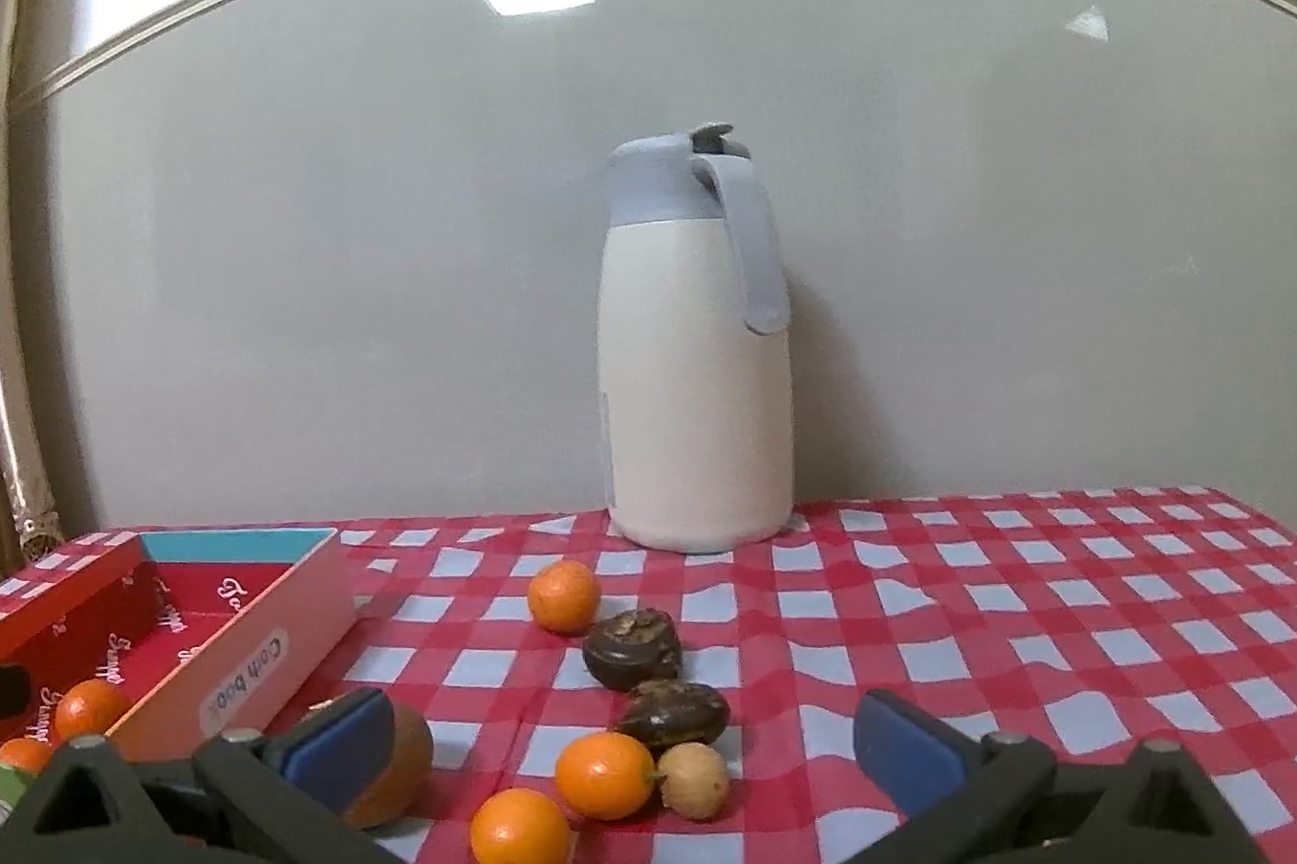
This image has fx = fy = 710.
**Question:** Is the small tan fruit at pixel (695, 782) farther from the camera or closer to it than the grey lid at pixel (660, 183)? Answer in JSON.
**Answer:** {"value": "closer"}

**Question:** If the box at pixel (263, 653) were picked up and set down at the small tan fruit at pixel (695, 782), which way would it have moved across the image: left or right? Answer in JSON.
**Answer:** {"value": "right"}

**Question:** The grey lid at pixel (660, 183) is the destination. Which way should the box at pixel (263, 653) be pushed: left or right? Answer in JSON.
**Answer:** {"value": "right"}

**Question:** Given a maximum jaw aperture of 1.1 centimeters, is the small tan fruit at pixel (695, 782) too wide to be grasped between the jaws? Answer in JSON.
**Answer:** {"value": true}

